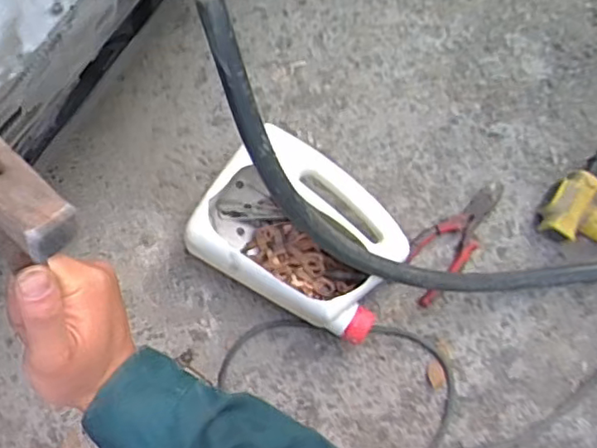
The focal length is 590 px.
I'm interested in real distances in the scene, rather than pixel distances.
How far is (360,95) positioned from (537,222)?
0.888ft

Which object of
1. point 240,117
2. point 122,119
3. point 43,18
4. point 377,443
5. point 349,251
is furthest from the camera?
point 122,119

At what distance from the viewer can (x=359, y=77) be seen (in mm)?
802

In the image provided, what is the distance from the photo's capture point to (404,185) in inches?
30.33

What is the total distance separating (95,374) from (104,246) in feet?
1.286

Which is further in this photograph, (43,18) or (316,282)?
(316,282)

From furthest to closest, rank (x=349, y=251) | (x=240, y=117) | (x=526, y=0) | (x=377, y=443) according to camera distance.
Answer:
1. (x=526, y=0)
2. (x=377, y=443)
3. (x=349, y=251)
4. (x=240, y=117)

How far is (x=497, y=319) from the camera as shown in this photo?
72.9cm

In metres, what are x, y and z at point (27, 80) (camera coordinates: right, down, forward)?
(-0.152, -0.080, 0.323)

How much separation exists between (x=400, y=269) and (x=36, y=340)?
40.5cm

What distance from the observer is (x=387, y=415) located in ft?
2.259

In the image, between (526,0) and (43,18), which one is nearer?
(43,18)

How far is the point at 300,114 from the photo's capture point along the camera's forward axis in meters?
0.781

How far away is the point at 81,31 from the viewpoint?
13.78 inches

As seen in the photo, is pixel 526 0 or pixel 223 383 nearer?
pixel 223 383

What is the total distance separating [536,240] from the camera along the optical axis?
75.9 centimetres

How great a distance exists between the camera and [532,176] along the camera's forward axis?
0.783 metres

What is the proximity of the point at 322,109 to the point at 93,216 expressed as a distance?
0.325 m

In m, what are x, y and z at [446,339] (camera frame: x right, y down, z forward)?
(0.174, 0.137, 0.717)

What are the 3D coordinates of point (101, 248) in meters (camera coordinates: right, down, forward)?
(-0.246, 0.031, 0.722)

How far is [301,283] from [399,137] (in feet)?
0.771

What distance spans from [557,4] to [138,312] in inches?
27.32

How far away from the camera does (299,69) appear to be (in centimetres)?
79.8
